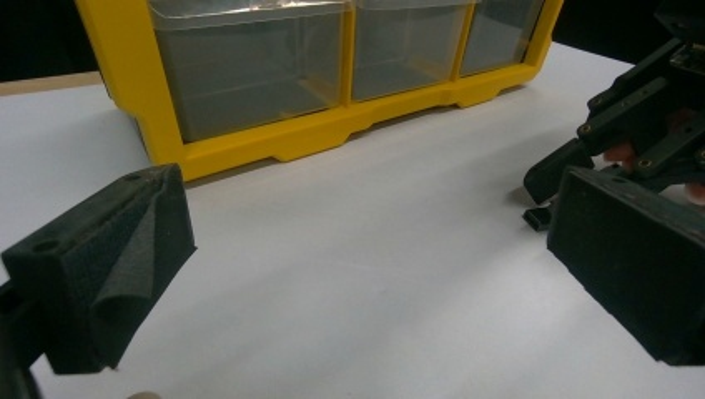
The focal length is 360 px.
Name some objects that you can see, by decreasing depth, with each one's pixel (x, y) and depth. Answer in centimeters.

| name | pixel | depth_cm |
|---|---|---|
| small black plastic part | [542, 182] | 21.8 |
| yellow storage drawer cabinet | [210, 87] | 20.2 |
| small black plastic part | [640, 253] | 8.0 |
| small black plastic part | [95, 271] | 7.1 |

